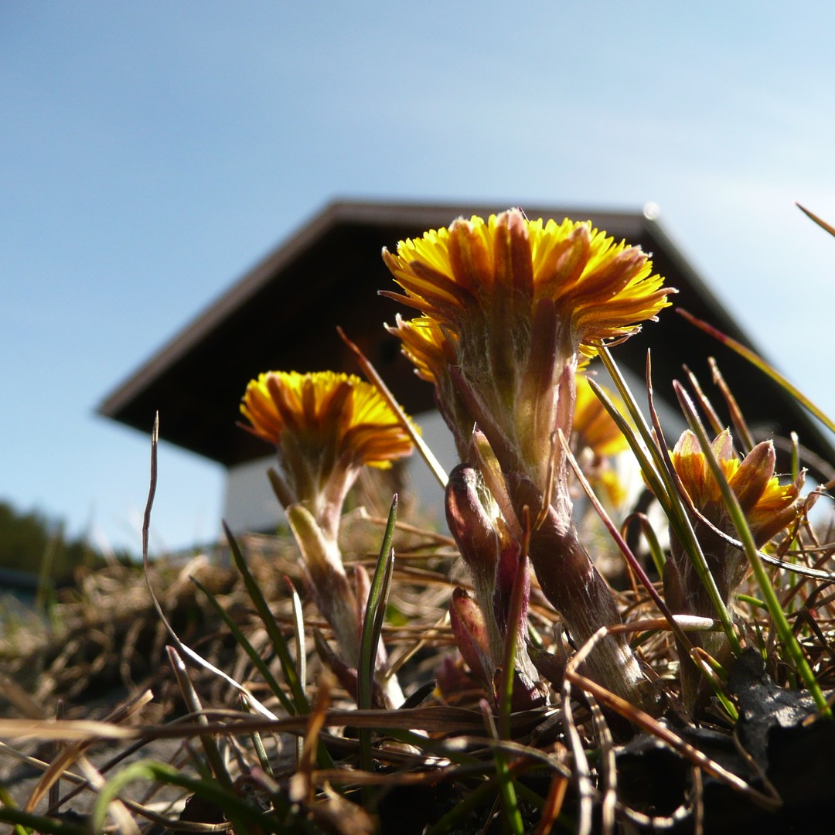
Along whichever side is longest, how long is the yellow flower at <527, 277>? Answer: About 29 mm.
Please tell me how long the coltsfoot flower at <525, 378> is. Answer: About 51 mm.
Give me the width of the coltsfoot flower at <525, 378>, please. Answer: About 25 mm.
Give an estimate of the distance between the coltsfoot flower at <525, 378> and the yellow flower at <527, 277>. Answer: About 10 mm.
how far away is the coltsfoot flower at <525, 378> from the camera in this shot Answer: About 95 mm.
